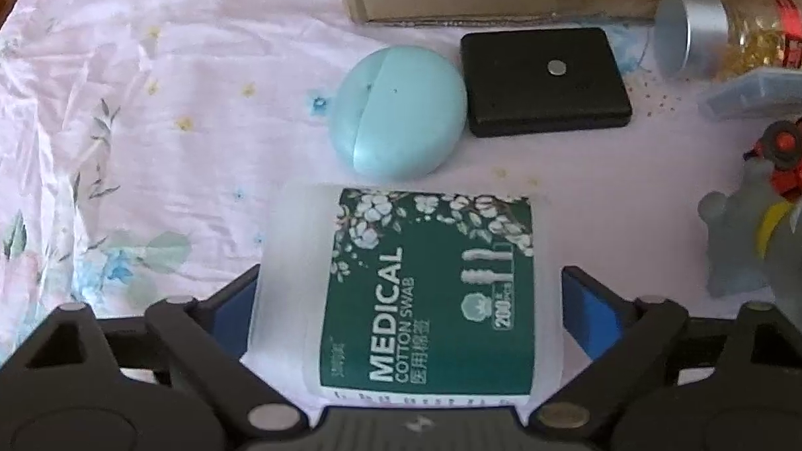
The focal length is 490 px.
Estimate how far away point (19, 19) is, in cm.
27.8
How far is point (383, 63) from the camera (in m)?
0.190
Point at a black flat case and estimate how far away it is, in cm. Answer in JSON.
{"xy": [547, 77], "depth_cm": 19.7}
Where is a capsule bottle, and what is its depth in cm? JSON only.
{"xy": [749, 28], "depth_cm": 16.6}
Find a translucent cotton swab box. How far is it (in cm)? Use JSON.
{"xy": [425, 293], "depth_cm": 12.1}
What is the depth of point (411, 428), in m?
0.057
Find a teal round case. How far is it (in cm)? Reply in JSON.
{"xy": [402, 107], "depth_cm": 17.9}
